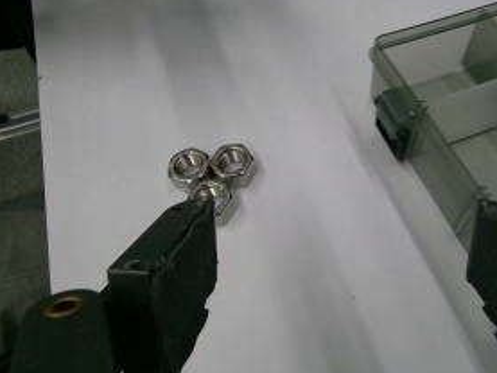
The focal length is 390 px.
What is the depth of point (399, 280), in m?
0.179
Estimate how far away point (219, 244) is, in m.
0.194
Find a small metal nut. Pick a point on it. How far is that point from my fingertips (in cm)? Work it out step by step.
Where the fingertips would meet: pixel (335, 214), depth ≈ 11.2 cm
Small metal nut: pixel (187, 169), depth ≈ 21.2 cm
Ahead = object depth - fingertip depth = 21.2 - 11.2 = 10.0 cm
Right of the fingertips ≈ -7.2 cm
Down from the fingertips ≈ -1.9 cm
Distance = √(ahead² + right² + down²) = √(10.0² + (-7.2)² + (-1.9)²) = 12.5 cm
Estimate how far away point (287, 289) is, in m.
0.180
